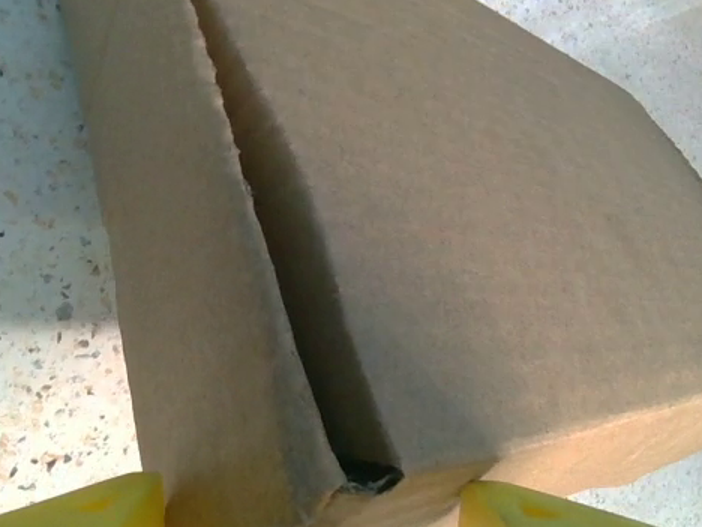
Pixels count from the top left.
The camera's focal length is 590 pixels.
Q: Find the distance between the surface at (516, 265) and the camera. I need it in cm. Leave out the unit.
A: 12.0
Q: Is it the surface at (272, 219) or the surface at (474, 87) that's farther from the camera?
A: surface at (474, 87)
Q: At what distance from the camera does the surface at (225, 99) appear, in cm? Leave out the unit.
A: 9.8
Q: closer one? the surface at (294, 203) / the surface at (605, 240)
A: surface at (294, 203)
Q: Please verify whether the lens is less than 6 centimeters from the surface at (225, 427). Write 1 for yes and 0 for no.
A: 0
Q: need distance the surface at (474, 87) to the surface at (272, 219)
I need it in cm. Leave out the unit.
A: 9.7
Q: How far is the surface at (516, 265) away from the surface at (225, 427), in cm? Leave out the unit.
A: 6.8
